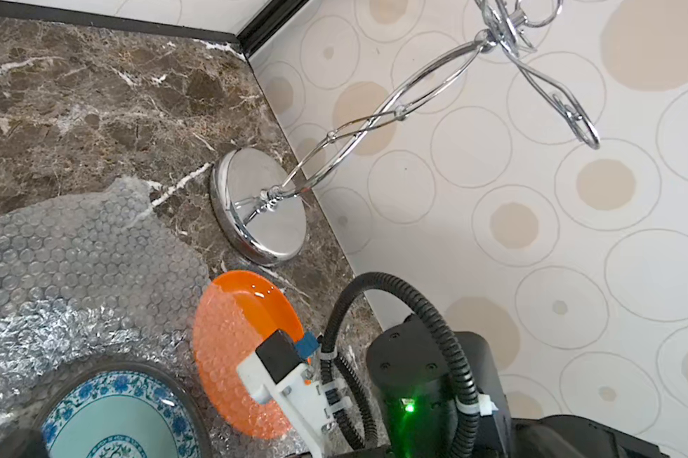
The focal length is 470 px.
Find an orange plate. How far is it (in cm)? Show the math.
Pixel: (243, 312)
Edge pixels: (233, 426), (257, 274)
Apparent size = sqrt((257 - 233)**2 + (426 - 274)**2) = 154 px
True size ~ 14.4 cm
Distance from the camera = focal length * true size / apparent size = 470 * 14.4 / 154 = 43.9 cm
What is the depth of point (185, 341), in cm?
43.0
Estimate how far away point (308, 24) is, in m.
0.745
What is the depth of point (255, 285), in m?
0.503
